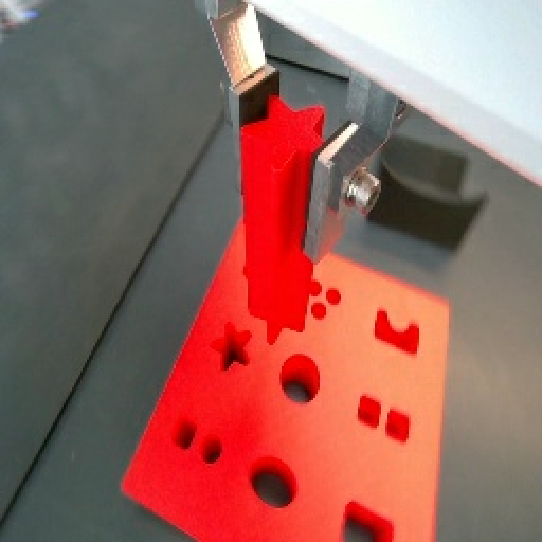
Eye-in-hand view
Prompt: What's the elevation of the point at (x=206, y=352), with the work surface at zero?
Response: 4.9 centimeters

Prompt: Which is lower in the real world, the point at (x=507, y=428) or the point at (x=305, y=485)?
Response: the point at (x=507, y=428)

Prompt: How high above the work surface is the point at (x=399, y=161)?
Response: 1.6 centimeters

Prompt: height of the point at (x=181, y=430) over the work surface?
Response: 3.9 centimeters

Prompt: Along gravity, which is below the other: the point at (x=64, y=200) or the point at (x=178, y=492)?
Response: the point at (x=178, y=492)

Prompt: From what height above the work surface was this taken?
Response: 33.1 centimeters

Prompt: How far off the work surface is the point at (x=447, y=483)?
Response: 0.0 centimeters

